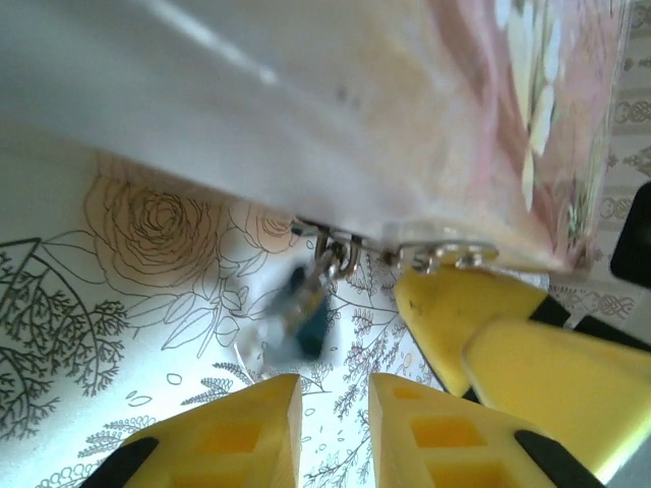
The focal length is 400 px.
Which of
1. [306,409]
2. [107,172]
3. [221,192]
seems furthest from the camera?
[306,409]

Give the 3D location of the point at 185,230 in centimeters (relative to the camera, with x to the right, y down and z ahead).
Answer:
(-4.0, -0.4, 10.9)

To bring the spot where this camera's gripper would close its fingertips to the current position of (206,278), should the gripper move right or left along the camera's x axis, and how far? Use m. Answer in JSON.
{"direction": "left", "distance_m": 0.038}

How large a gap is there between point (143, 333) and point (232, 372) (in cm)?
3.6

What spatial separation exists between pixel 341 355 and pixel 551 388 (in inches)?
4.04

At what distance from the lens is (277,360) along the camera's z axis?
0.145 metres

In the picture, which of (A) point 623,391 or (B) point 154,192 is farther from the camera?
(B) point 154,192

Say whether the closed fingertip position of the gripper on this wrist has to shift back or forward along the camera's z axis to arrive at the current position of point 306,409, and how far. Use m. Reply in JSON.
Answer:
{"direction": "forward", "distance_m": 0.069}

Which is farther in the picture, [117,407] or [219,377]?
[219,377]

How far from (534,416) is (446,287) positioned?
6.5 cm

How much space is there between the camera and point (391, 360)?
21.6 cm

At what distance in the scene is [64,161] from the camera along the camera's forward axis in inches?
3.33

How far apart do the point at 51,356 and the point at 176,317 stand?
0.100ft

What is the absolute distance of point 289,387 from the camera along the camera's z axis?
0.084 meters

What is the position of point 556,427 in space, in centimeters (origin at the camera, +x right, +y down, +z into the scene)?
(4.9, 3.9, 8.4)

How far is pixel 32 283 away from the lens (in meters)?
0.083

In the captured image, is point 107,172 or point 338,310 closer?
point 107,172

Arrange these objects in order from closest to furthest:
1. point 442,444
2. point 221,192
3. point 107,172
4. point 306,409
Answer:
point 442,444, point 107,172, point 221,192, point 306,409

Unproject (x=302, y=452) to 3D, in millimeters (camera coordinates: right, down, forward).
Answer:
(-11, 86, 163)

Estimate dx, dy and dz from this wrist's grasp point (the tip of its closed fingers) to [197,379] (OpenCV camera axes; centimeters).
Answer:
(-4.1, 0.6, 2.5)

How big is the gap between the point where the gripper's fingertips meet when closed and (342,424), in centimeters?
10.5

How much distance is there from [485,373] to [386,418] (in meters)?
0.032

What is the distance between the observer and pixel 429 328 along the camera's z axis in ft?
0.483

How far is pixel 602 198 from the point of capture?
58.1 cm

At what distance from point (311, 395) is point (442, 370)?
2.14 inches

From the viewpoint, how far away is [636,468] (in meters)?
0.082

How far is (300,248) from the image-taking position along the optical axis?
5.81 inches
